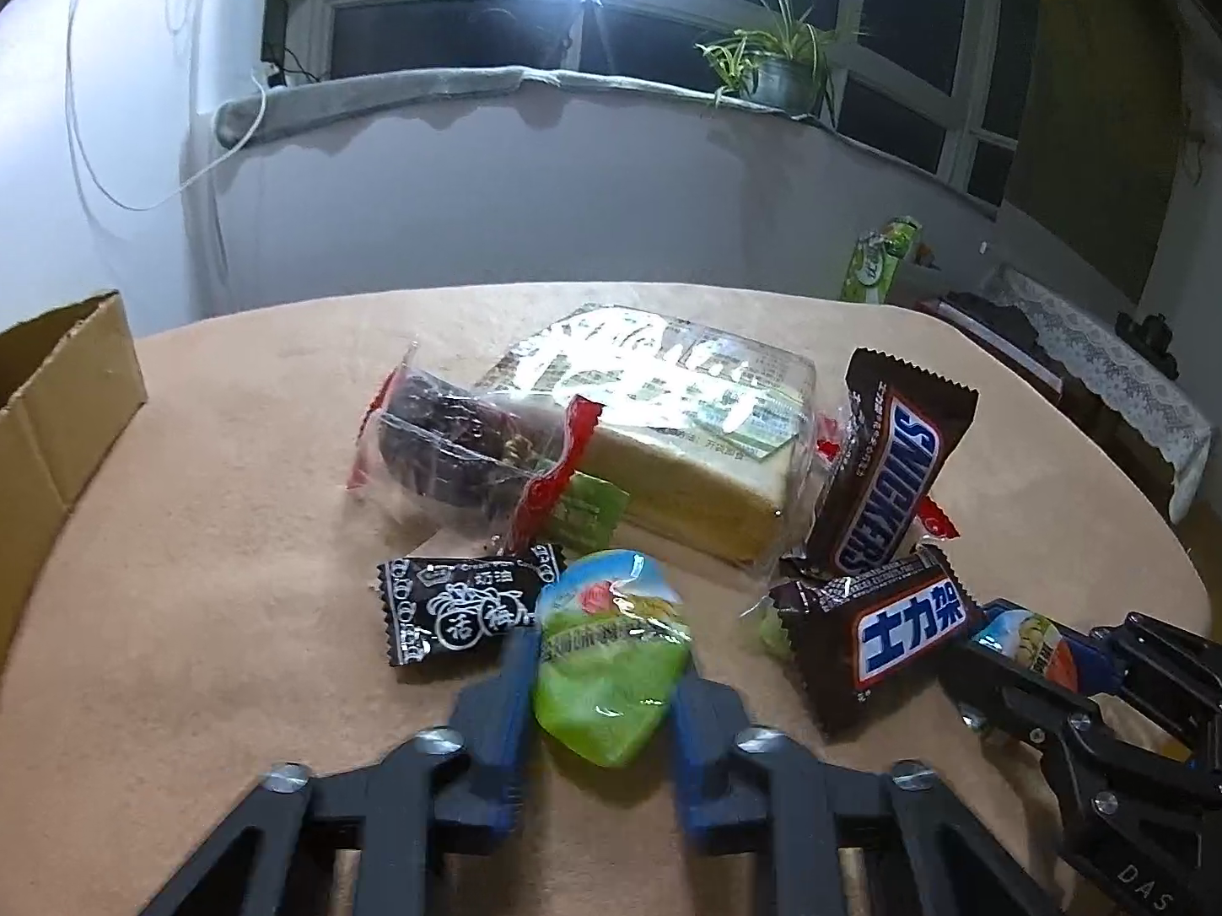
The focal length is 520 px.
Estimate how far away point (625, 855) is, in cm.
9.1
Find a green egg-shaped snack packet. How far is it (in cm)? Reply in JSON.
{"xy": [616, 635], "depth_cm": 10.8}
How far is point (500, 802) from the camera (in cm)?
7.0
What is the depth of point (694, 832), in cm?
6.6
